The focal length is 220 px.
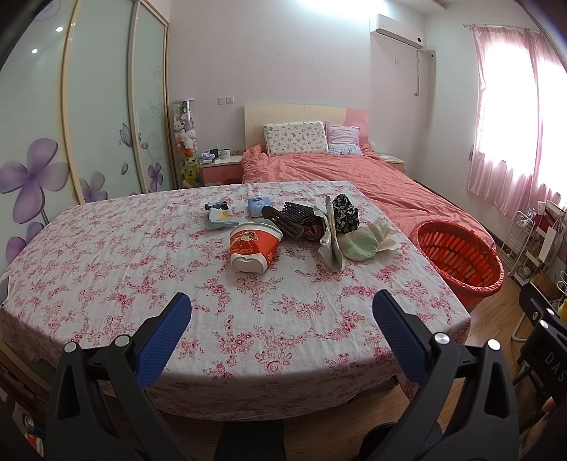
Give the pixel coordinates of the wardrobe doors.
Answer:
(103,106)

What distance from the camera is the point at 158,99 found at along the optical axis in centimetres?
170.8

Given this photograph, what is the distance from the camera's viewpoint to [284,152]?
215.1 centimetres

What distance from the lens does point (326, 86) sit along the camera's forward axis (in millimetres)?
2161

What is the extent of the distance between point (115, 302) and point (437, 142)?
11.798 ft

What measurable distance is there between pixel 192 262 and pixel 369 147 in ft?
8.713

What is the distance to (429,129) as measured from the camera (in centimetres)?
248.0

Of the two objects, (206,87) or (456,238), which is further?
(206,87)

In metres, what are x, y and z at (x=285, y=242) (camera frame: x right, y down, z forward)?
(0.005, 0.019, 0.411)

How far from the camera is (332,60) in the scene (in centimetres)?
198.9

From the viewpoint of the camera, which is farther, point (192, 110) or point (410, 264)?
point (192, 110)

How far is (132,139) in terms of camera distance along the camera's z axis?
4.411 ft

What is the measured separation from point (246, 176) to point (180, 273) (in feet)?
4.741

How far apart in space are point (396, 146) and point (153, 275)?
129.66 inches

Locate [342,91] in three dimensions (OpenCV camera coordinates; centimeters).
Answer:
(73.4, -171.4, 221.2)

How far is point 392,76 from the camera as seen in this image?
7.011 feet

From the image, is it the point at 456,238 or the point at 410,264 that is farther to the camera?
the point at 456,238

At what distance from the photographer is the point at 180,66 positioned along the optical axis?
1746mm
